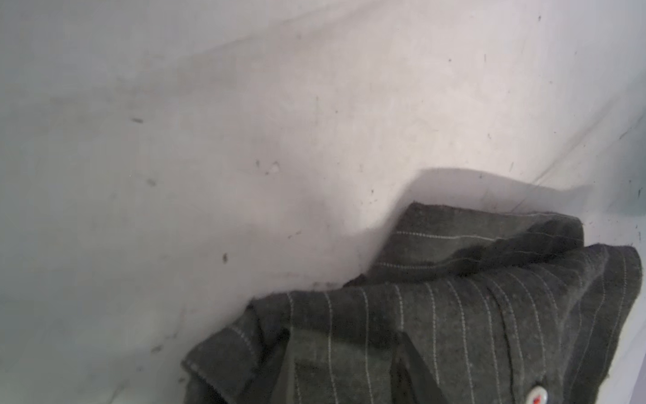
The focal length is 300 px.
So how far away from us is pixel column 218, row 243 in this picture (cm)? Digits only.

9

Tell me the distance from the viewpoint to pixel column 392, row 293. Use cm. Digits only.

11

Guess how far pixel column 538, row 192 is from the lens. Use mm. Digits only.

162

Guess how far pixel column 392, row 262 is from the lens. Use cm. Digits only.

12

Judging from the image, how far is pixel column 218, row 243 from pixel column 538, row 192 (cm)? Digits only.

17

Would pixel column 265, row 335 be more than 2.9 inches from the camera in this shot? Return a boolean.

True

